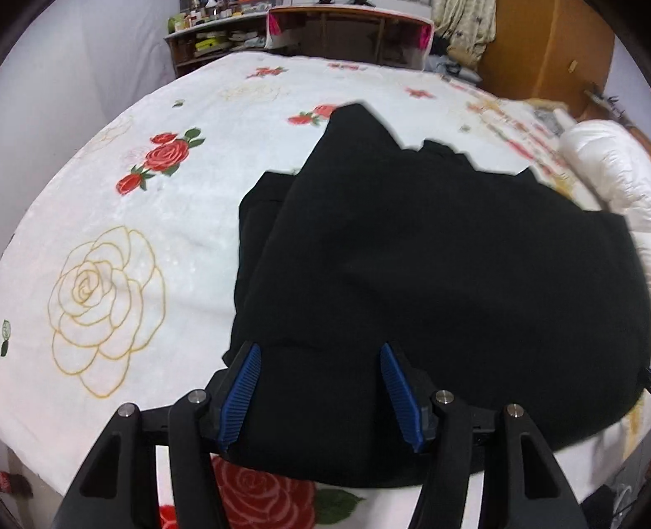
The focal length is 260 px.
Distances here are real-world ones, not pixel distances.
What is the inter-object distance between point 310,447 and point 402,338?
0.216 feet

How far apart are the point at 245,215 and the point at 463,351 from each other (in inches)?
6.77

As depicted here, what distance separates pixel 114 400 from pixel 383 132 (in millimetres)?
343

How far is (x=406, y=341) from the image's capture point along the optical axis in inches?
4.43

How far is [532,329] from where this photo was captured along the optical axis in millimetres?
106

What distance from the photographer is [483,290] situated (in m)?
0.12

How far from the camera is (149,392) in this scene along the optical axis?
0.16 m

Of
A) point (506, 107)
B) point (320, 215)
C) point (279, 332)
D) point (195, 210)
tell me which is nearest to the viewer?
point (279, 332)

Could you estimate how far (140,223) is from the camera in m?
0.25

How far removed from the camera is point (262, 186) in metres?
0.19

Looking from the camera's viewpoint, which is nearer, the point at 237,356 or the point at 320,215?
the point at 237,356

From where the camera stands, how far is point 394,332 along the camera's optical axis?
114mm

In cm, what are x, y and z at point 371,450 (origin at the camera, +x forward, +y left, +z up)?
(9.0, -2.1, -8.1)

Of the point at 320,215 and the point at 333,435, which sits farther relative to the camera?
the point at 320,215

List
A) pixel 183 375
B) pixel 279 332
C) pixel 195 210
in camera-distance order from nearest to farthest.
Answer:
pixel 279 332
pixel 183 375
pixel 195 210

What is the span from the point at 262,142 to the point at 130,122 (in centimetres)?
35.0

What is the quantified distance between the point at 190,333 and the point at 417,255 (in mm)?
189

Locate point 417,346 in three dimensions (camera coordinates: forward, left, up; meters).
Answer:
(0.111, -0.044, -0.038)

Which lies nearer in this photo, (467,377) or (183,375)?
(467,377)

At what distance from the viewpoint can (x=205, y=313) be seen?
0.675 feet

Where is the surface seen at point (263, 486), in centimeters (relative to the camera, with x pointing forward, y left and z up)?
(13.1, 4.5, -16.2)

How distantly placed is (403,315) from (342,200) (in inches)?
2.88

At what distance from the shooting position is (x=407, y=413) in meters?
0.07
